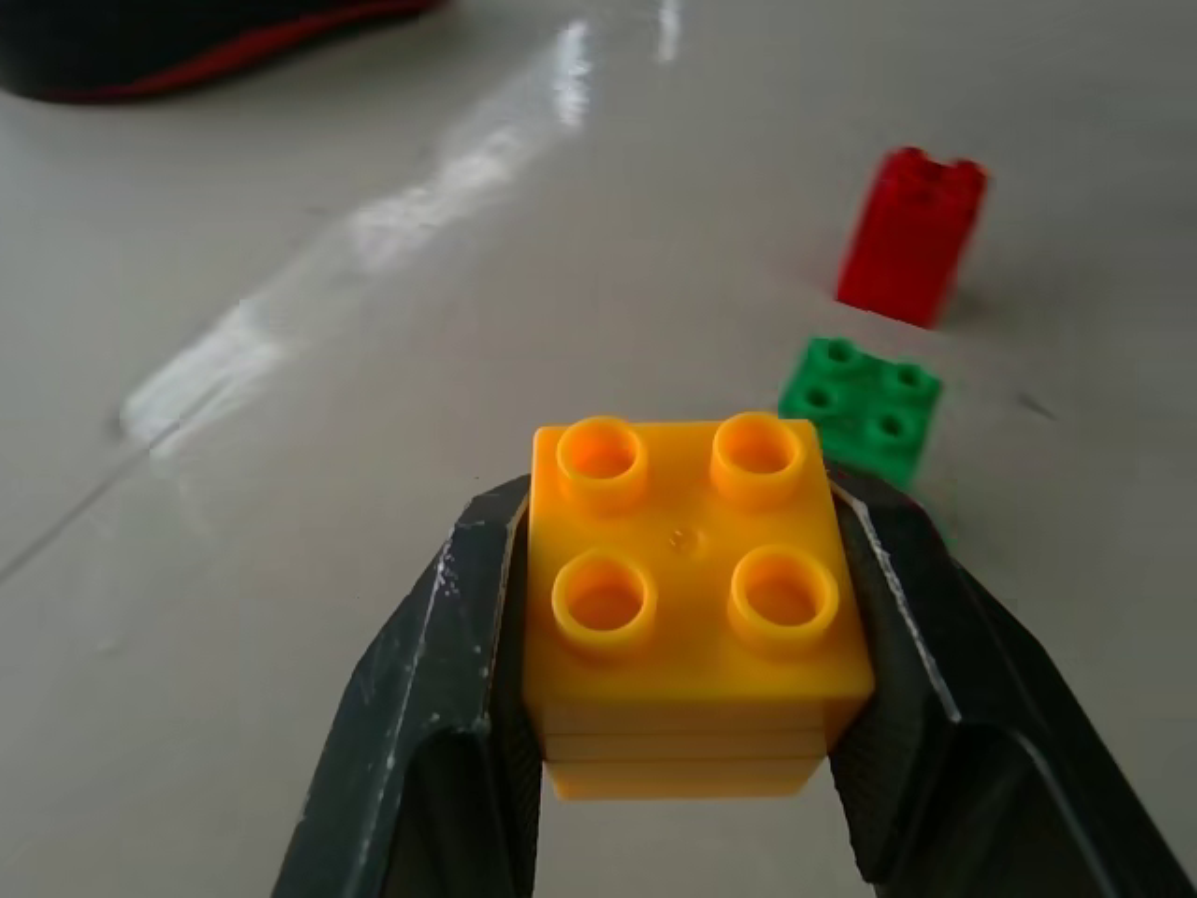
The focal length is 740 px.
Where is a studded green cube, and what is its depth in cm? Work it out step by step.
Pixel: (870, 406)
Endpoints: (792, 379), (925, 433)
Size in the image = sqrt((925 - 792)^2 + (433 - 379)^2) = 144 px
Physical size: about 3.2 cm
Distance = focal length * physical size / size in the image = 740 * 3.2 / 144 = 16.4 cm
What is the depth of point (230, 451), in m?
0.207
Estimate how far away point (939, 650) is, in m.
0.061
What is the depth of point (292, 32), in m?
0.348
